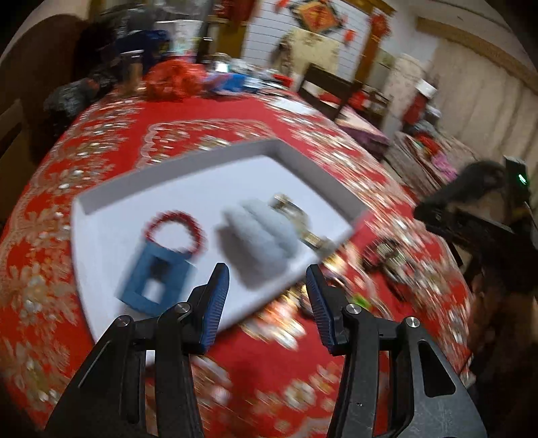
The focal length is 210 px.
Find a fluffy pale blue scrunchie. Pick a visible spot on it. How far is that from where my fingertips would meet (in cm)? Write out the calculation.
Where the fingertips would meet: pixel (265, 274), depth ≈ 13.1 cm
Fluffy pale blue scrunchie: pixel (266, 233), depth ≈ 19.6 cm
Forward = object depth − fingertip depth = 19.6 − 13.1 = 6.5 cm
Right of the fingertips ≈ 0.1 cm
Down from the fingertips ≈ -2.3 cm
Straight-line distance = √(forward² + right² + down²) = √(6.5² + 0.1² + (-2.3)²) = 6.9 cm
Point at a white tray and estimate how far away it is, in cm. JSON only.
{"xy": [111, 215], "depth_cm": 21.1}
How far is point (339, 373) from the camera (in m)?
0.149
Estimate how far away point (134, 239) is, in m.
0.199
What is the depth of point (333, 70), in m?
2.350
